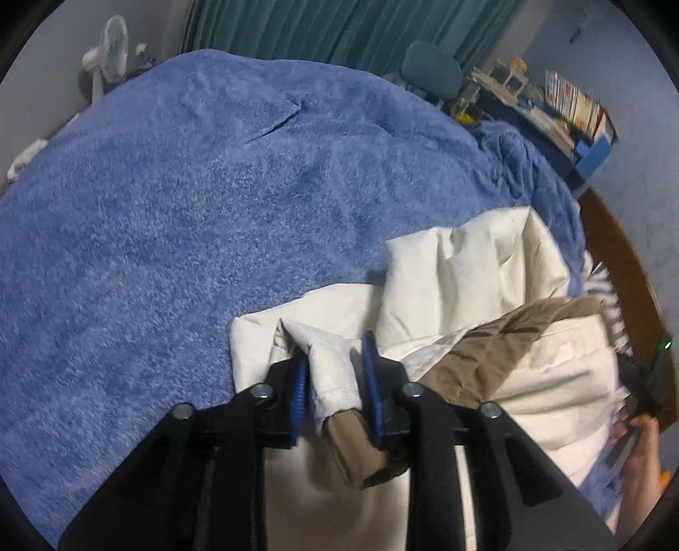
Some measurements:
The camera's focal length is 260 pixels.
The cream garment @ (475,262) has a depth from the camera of 21.9 centimeters.
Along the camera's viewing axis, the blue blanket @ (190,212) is 23.5 centimeters out.
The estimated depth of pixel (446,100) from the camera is 104.4 centimeters.
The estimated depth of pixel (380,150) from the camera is 45.6 centimeters.
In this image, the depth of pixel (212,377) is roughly 17.7 centimeters.
